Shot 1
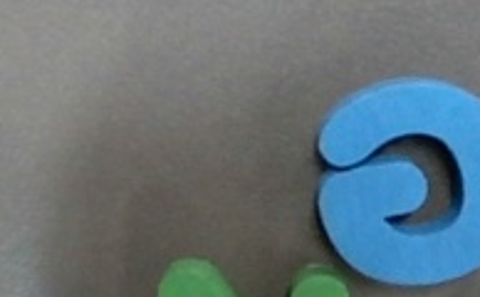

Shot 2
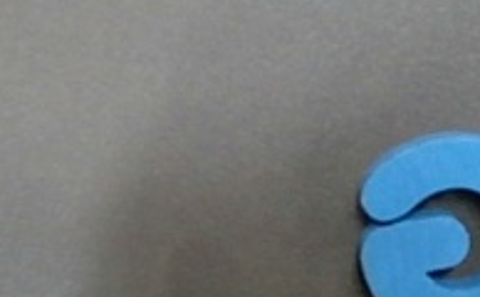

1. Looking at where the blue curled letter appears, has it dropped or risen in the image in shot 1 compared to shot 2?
Risen.
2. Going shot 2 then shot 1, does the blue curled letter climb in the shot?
Yes.
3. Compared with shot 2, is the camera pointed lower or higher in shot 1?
Lower.
